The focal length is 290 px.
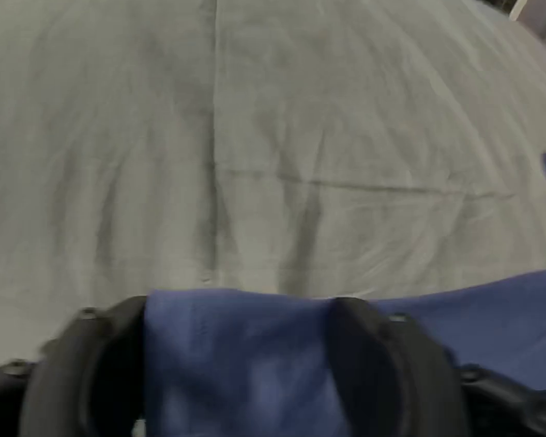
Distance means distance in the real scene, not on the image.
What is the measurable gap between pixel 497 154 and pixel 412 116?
0.297 feet

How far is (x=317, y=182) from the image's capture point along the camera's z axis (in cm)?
14.3

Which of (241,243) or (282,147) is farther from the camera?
(282,147)

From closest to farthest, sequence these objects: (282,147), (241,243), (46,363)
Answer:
(46,363) < (241,243) < (282,147)

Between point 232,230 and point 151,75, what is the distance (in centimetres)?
11.2

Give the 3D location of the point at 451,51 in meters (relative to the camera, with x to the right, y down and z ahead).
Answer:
(0.228, -0.195, 0.283)

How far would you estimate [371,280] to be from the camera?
0.125 metres

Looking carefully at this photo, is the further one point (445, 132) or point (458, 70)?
point (458, 70)

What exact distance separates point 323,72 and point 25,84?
8.19 inches

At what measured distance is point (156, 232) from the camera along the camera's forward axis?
113mm

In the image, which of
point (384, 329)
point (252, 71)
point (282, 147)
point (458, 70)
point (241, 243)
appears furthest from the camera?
point (458, 70)

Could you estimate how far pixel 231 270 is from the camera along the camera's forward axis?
0.114 metres

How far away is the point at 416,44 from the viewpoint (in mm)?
262

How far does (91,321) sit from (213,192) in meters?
0.074

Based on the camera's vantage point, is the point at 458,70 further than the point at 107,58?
Yes

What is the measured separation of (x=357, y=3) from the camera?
28.4cm

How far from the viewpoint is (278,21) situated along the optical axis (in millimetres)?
217

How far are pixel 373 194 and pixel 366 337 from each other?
8.3 centimetres

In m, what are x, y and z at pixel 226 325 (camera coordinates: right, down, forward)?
(-0.016, 0.039, 0.102)

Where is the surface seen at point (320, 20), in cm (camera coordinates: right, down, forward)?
(5.0, -18.4, 23.4)

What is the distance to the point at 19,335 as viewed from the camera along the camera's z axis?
3.14 inches

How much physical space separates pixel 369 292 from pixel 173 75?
0.527ft

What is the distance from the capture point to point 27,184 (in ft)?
0.348
